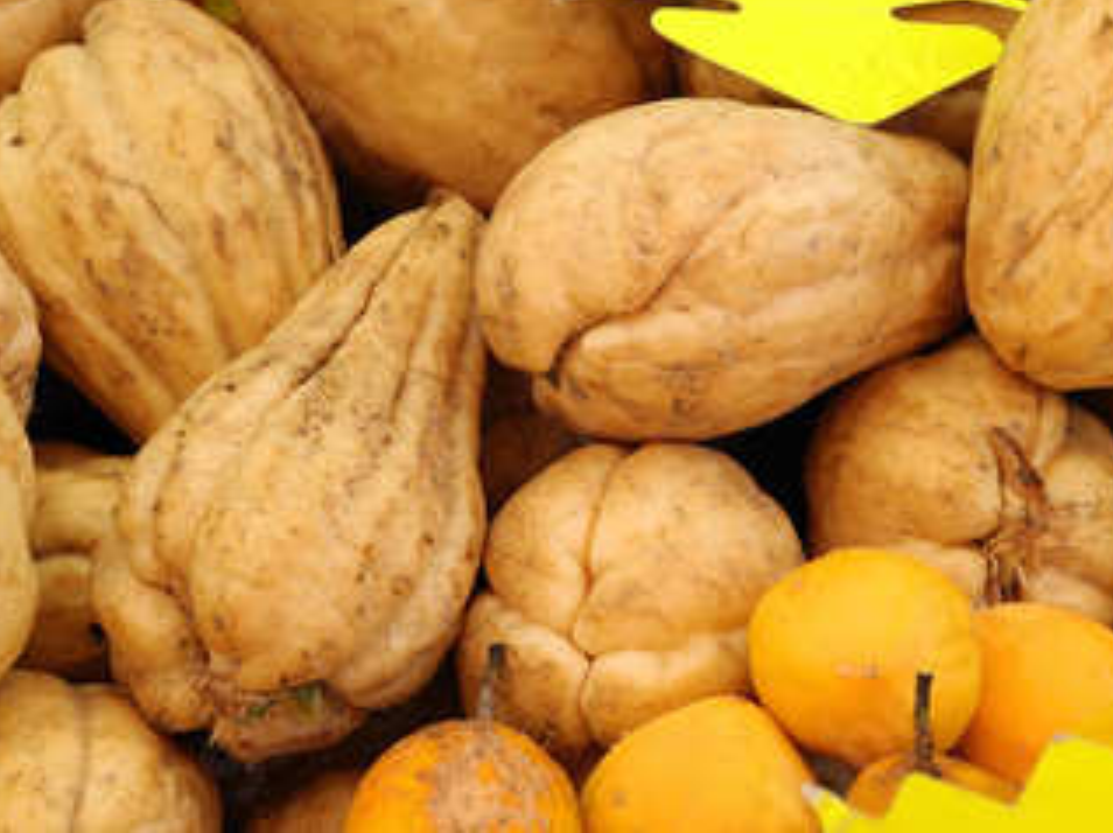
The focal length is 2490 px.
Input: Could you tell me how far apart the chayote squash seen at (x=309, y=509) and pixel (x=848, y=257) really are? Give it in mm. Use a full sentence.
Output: The real-world distance between the chayote squash seen at (x=309, y=509) and pixel (x=848, y=257) is approximately 157 millimetres.
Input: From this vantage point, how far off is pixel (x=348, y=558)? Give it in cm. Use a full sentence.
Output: The distance between the lens and pixel (x=348, y=558) is 60.5 centimetres.
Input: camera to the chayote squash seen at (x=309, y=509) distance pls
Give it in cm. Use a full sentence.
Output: The estimated depth of the chayote squash seen at (x=309, y=509) from the camera is 60.4 centimetres.
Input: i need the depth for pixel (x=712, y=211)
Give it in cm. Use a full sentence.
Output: In this image, the depth of pixel (x=712, y=211) is roughly 65.4 centimetres.
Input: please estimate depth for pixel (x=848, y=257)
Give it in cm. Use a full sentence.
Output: The camera is separated from pixel (x=848, y=257) by 66.3 centimetres.
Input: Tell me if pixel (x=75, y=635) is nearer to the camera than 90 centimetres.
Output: yes
